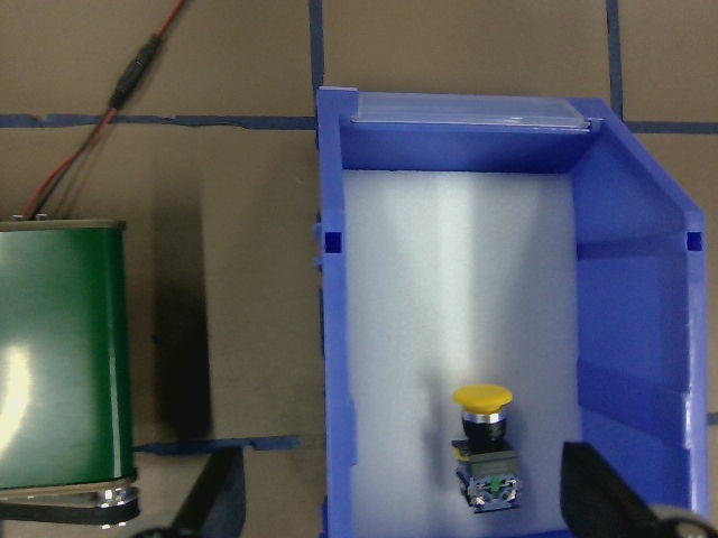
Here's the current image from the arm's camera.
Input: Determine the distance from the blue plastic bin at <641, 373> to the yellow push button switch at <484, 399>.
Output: about 0.095 m
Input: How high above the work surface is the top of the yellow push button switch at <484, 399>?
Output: about 0.065 m
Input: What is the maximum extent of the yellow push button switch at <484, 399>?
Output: about 0.037 m
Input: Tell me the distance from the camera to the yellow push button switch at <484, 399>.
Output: about 0.342 m
